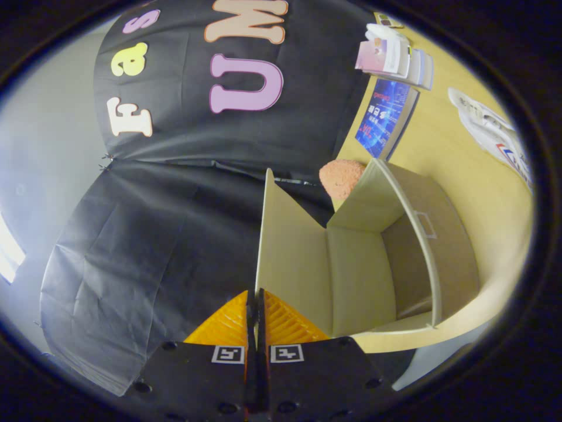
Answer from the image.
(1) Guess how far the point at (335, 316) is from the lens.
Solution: Roughly 263 mm.
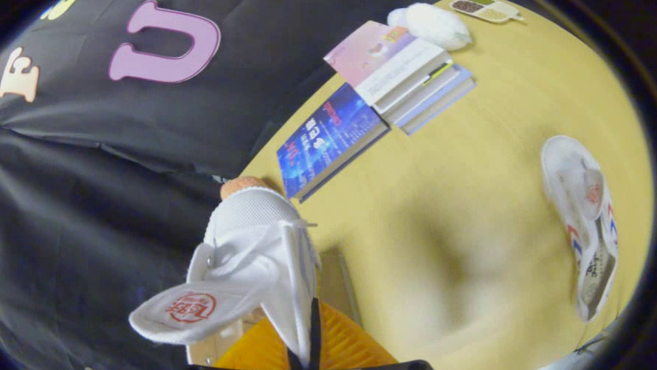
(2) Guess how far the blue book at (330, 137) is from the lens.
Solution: Roughly 476 mm.
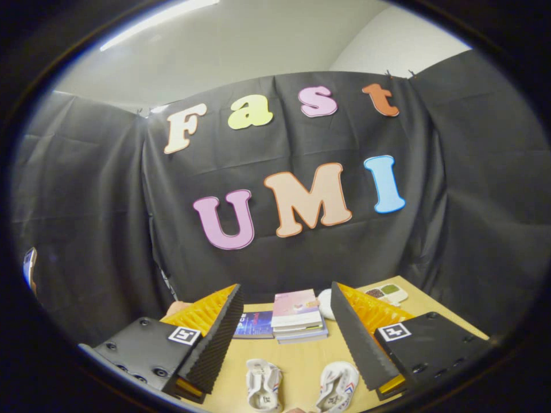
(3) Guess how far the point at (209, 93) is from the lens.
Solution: Roughly 918 mm.
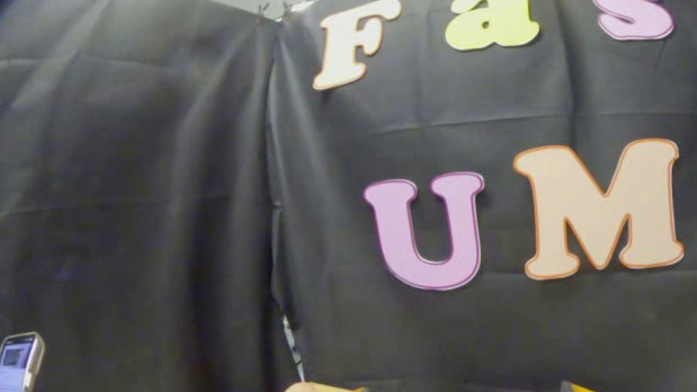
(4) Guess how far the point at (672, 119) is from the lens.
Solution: Roughly 546 mm.
